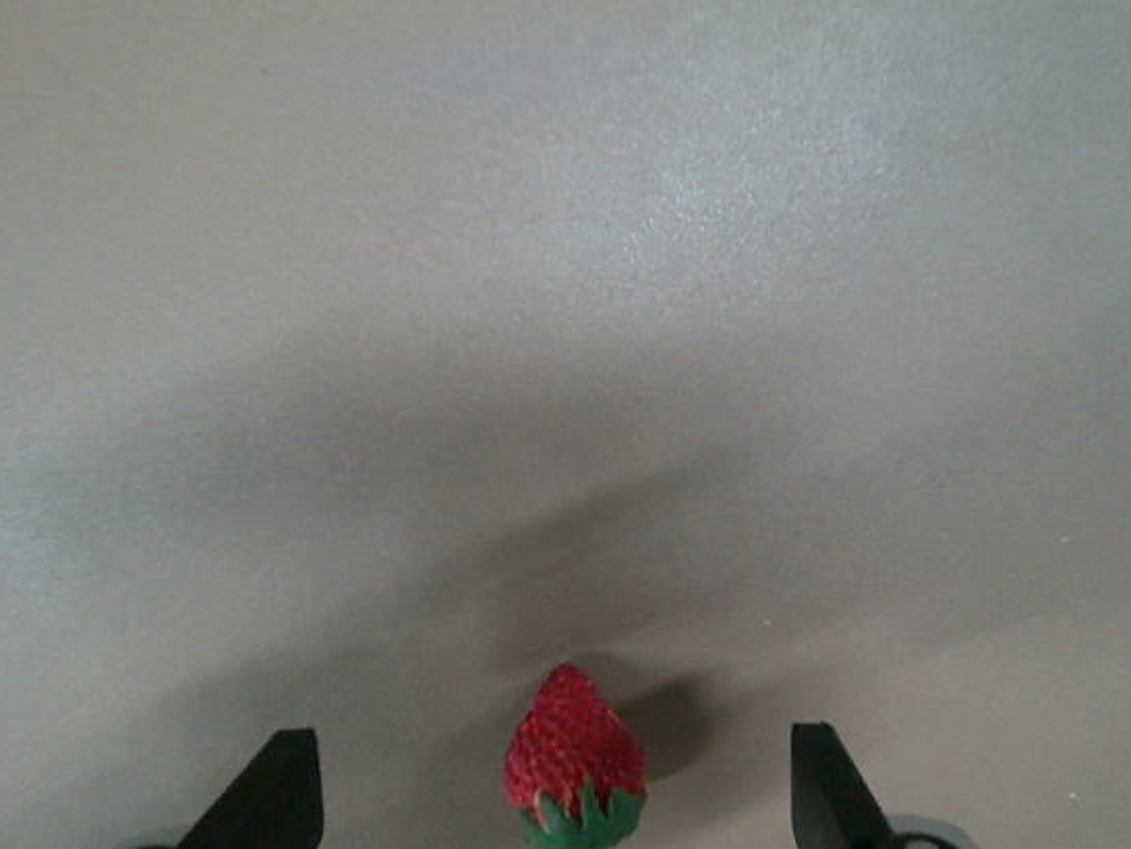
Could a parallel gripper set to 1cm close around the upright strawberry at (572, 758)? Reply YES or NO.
NO
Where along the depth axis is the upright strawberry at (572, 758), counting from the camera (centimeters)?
17.8cm
